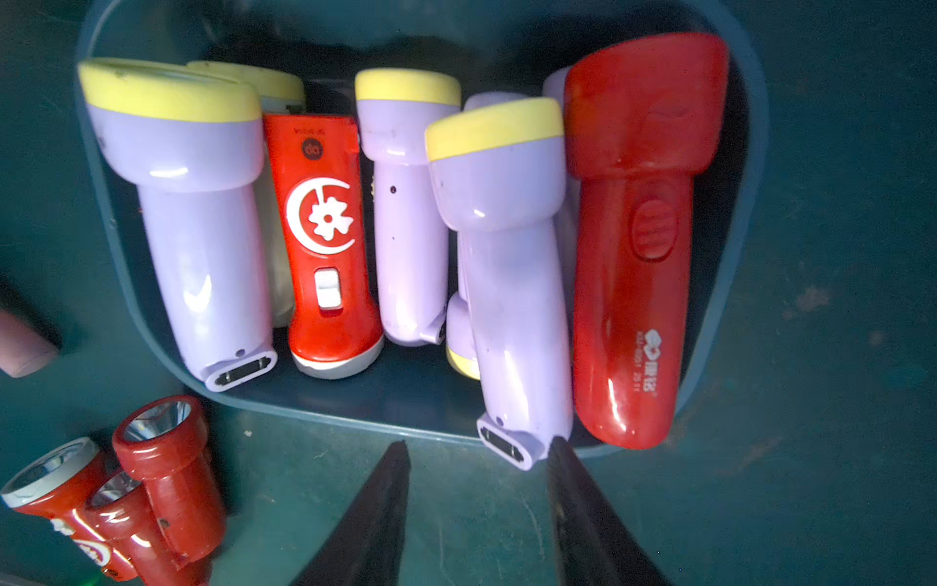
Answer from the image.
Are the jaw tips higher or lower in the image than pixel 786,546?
higher

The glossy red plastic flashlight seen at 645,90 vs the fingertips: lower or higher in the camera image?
higher

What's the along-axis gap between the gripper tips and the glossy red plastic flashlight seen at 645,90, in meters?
around 0.039 m

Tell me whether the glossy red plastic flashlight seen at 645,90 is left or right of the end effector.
right

